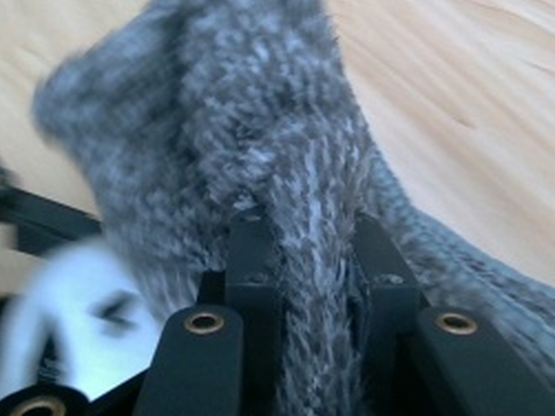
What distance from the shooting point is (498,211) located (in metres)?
0.21

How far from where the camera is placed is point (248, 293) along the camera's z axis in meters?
0.07

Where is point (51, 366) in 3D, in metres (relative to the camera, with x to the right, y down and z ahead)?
(-0.064, 0.045, 0.132)

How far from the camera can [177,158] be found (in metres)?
0.10

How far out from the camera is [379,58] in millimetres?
256

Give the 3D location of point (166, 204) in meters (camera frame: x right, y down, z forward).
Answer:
(-0.024, -0.001, 0.103)

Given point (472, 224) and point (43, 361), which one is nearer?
point (43, 361)

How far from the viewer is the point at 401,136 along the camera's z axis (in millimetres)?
235

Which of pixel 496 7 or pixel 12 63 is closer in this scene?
pixel 496 7

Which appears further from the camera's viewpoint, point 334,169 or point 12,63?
point 12,63

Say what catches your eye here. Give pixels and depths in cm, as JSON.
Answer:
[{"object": "grey fuzzy cloth", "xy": [281, 140], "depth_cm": 9.3}]

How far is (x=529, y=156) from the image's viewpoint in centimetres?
22.2

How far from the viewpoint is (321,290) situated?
81 mm

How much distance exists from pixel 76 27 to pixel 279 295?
28.2 cm

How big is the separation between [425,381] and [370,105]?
19.7 cm

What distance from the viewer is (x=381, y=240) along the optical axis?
89mm

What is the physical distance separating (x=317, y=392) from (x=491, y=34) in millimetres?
236

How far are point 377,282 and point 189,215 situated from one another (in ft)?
0.14
